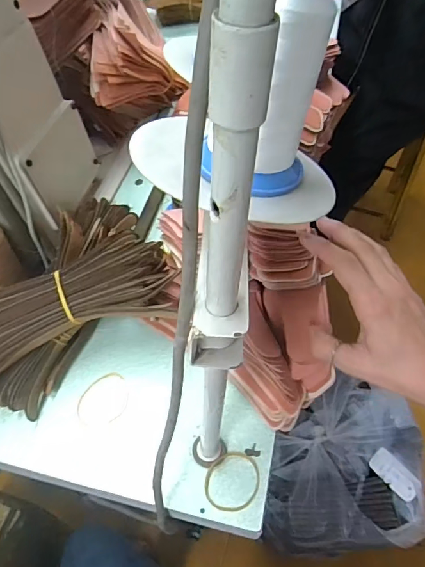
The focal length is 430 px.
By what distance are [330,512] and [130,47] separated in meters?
0.828

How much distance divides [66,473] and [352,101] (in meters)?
1.117

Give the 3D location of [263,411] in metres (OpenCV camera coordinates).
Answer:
(0.047, 0.118, 0.396)

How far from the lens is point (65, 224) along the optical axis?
434 millimetres

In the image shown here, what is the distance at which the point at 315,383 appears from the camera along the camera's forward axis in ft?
1.322

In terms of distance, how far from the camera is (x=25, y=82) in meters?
0.422

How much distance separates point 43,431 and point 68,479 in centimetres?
5.0

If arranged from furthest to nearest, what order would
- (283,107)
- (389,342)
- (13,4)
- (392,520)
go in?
(392,520)
(13,4)
(389,342)
(283,107)

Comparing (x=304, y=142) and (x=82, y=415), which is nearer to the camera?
(x=82, y=415)

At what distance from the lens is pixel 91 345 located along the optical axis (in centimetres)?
44.5

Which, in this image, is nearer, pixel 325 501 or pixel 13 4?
pixel 13 4

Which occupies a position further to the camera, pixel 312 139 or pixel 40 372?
pixel 312 139

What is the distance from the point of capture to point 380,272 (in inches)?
12.75

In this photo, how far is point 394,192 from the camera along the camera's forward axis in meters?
1.503

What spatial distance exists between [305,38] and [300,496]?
0.815 m

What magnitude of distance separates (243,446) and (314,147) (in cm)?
37.4

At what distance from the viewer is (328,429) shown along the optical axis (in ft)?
2.940

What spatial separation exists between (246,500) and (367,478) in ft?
1.962

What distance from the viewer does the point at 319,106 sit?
55.4cm

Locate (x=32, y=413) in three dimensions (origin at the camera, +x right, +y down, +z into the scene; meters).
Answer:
(-0.163, 0.117, 0.389)

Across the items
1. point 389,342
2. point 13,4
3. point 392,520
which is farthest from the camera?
point 392,520

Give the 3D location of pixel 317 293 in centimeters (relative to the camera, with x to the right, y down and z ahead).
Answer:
(9.9, 0.9, 40.2)

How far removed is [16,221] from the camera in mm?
420
